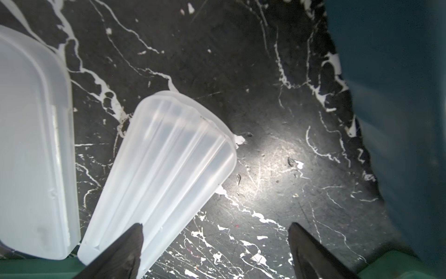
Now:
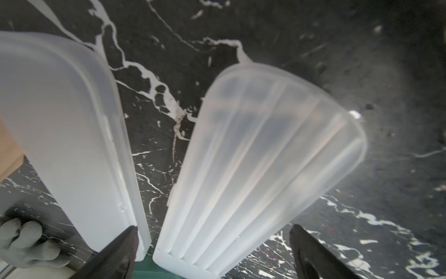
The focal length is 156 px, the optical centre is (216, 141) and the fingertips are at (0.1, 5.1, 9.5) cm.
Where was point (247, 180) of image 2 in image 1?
[168, 175]
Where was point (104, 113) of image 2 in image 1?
[53, 103]
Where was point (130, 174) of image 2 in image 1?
[68, 161]
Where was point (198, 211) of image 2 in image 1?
[128, 200]
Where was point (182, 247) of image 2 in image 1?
[110, 239]
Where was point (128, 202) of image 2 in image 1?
[61, 188]
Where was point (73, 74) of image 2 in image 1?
[31, 67]
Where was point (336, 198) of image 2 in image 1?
[237, 199]
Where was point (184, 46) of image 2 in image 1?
[131, 70]
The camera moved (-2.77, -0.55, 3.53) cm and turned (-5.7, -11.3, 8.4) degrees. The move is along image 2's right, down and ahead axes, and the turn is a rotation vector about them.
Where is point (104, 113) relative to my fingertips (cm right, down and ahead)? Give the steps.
In image 1: (53, 103)
Lens distortion: small
Corrected for the turn = (53, 103) rotated by (5.7, 11.3, -8.4) degrees = (101, 113)
Shift in x = 101 - 104 = -3 px, too small to triangulate
Depth by eye ≈ 9.0 cm
Right of the camera = (x - centre x) * depth / focal length = (104 - 216) * 9.0 / 156 = -6.5 cm
Down from the camera = (y - centre y) * depth / focal length = (113 - 141) * 9.0 / 156 = -1.6 cm
Offset = (right, down, depth) - fingertips = (-6.5, -1.6, 9.0) - (0.1, 5.1, 9.5) = (-6.6, -6.7, -0.5) cm
Between the fingers? no
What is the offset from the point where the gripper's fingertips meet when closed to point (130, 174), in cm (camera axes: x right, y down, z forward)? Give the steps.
In image 1: (68, 161)
Lens distortion: small, but non-square pixels can throw off triangulation
Depth by eye ≈ 12.5 cm
Right of the camera = (x - centre x) * depth / focal length = (130 - 216) * 12.5 / 156 = -6.9 cm
Down from the camera = (y - centre y) * depth / focal length = (174 - 141) * 12.5 / 156 = 2.6 cm
Offset = (right, down, depth) - fingertips = (-6.9, 2.6, 12.5) - (0.1, 5.1, 9.5) = (-7.0, -2.5, 3.0) cm
Between the fingers? no
